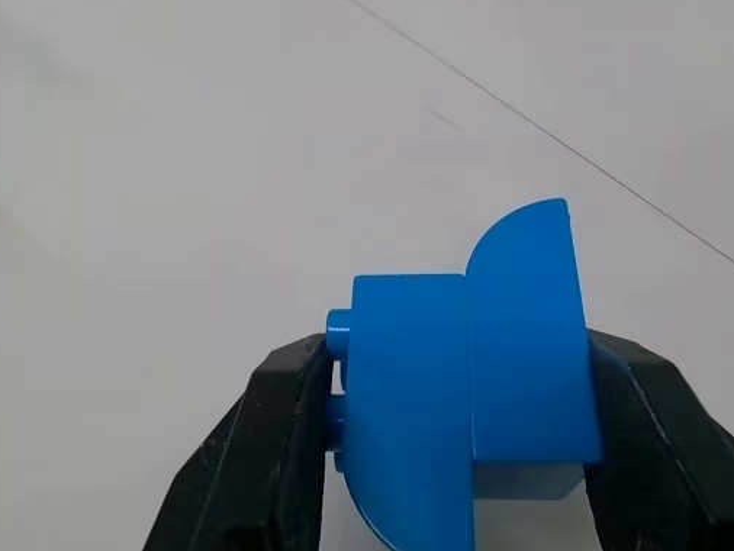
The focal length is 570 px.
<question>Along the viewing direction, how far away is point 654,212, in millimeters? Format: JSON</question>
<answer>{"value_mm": 195}</answer>
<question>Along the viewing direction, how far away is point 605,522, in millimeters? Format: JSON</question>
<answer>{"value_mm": 75}</answer>
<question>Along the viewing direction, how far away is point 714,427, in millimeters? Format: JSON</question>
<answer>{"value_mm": 65}</answer>
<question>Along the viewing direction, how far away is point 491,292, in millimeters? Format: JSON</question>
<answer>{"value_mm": 91}</answer>
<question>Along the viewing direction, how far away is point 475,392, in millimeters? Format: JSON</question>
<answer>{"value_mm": 83}</answer>
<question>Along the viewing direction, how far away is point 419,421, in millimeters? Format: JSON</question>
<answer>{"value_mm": 82}</answer>
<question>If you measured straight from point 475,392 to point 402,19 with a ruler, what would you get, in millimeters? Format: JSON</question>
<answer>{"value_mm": 202}</answer>
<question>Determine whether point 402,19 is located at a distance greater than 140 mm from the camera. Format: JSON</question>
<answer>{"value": true}</answer>
